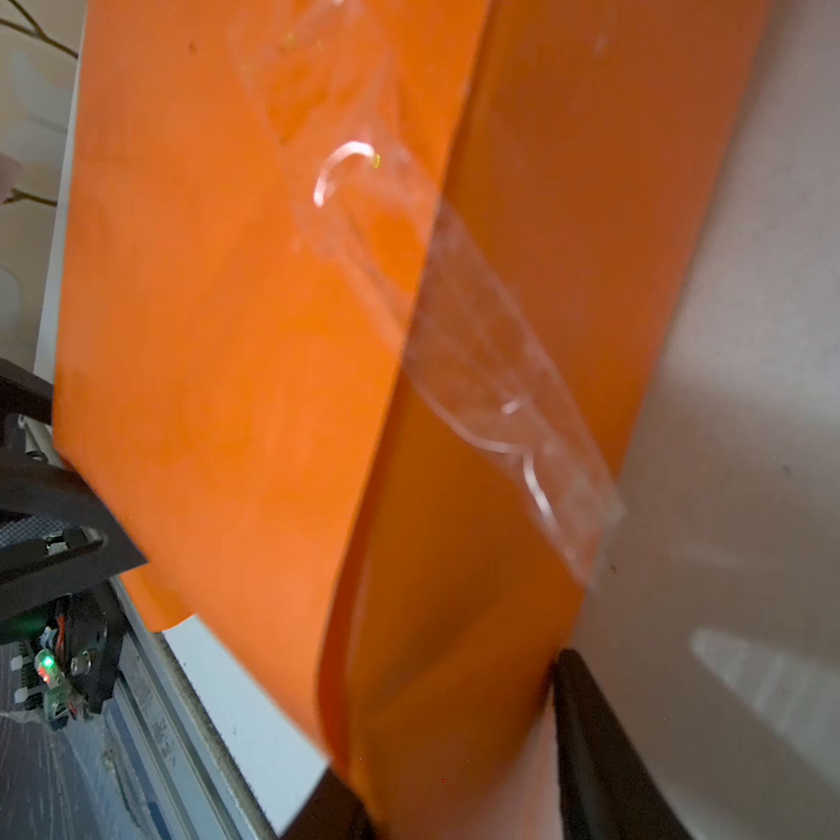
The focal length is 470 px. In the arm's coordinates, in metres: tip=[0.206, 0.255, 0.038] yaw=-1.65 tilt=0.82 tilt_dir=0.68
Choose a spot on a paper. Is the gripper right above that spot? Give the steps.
Paper: pixel (246, 327)
Going straight down, the gripper lands at: (551, 632)
Error right in the image ≈ -0.015 m
Error up in the image ≈ 0.061 m
Image right, in the arm's axes = (cos(yaw), sin(yaw)) = (cos(-1.65), sin(-1.65)) = (-0.079, -0.997)
Image up, in the arm's axes = (-sin(yaw), cos(yaw)) = (0.997, -0.079)
Move = error right × image right + error up × image up = -0.015 × (-0.079, -0.997) + 0.061 × (0.997, -0.079) = (0.062, 0.010) m
New position = tip + move = (0.206, 0.255) + (0.062, 0.010) = (0.268, 0.265) m
Length of the move = √(0.062² + 0.010²) = 0.063 m
Lined up (within 0.02 m)? 0.063 ≥ 0.02, so no
